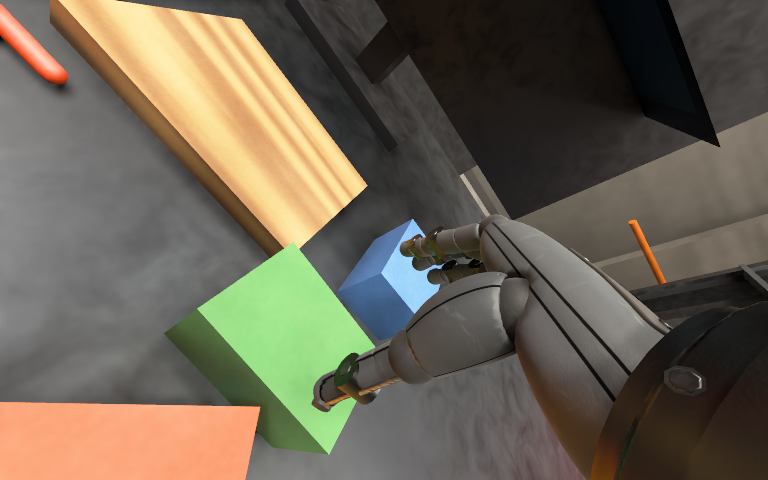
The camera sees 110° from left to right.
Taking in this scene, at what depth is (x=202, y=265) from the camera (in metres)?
0.245

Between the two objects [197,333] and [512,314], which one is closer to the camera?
[512,314]

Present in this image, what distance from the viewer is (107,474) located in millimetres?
115

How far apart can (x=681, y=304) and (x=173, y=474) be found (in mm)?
3321

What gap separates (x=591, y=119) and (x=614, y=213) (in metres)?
4.209

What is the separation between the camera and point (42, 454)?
0.347ft

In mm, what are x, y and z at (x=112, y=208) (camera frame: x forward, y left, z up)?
(214, 215, 25)

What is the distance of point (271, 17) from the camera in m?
0.477

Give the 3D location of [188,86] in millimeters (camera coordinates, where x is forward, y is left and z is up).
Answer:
(271, 195, 153)

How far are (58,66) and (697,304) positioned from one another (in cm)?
342.5

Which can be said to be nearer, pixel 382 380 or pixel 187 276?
pixel 382 380

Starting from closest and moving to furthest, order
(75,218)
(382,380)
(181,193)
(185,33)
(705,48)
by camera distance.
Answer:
1. (382,380)
2. (75,218)
3. (181,193)
4. (185,33)
5. (705,48)

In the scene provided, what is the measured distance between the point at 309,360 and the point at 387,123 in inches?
20.64

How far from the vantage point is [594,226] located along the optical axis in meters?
3.861

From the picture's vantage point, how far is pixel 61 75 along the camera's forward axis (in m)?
0.213

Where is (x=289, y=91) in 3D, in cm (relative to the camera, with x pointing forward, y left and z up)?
(38.5, 13.4, 21.1)

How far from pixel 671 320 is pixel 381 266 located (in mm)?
2886

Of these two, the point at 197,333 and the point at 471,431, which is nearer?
the point at 197,333

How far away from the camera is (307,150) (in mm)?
364

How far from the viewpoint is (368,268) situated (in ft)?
1.117

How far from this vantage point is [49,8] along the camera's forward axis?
23.6 cm

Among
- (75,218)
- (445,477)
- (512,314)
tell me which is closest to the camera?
(512,314)

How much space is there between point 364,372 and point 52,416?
0.131 meters
